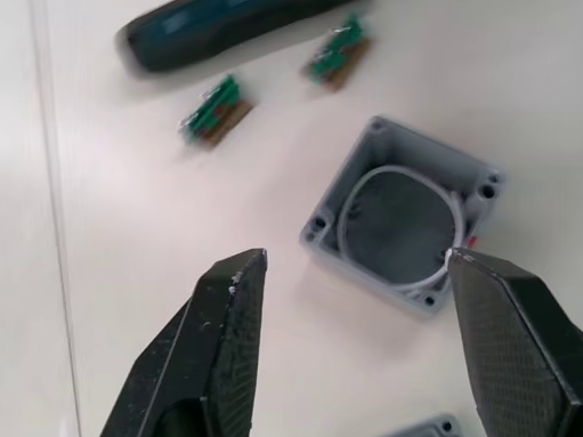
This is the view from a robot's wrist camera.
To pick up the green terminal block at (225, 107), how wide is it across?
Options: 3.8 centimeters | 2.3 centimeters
2.3 centimeters
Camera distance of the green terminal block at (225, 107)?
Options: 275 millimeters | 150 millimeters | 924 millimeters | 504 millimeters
275 millimeters
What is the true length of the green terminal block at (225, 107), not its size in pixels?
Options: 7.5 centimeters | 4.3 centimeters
4.3 centimeters
